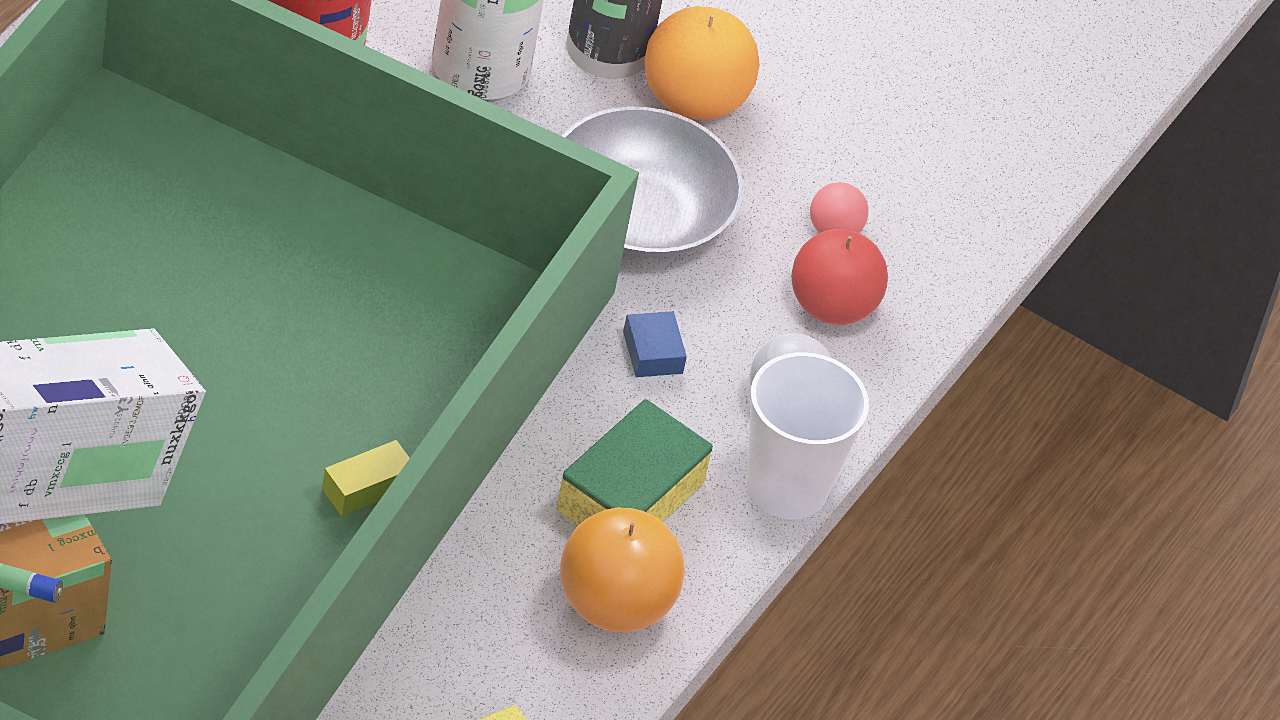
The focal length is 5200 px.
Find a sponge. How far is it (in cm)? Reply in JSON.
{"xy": [636, 467], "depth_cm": 332.2}
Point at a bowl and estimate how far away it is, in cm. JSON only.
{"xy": [670, 176], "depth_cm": 353.8}
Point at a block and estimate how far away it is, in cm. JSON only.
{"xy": [654, 344], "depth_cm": 342.0}
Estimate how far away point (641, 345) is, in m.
3.42
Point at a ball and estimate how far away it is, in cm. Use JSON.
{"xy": [839, 208], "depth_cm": 349.8}
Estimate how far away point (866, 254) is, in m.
3.44
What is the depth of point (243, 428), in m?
3.34
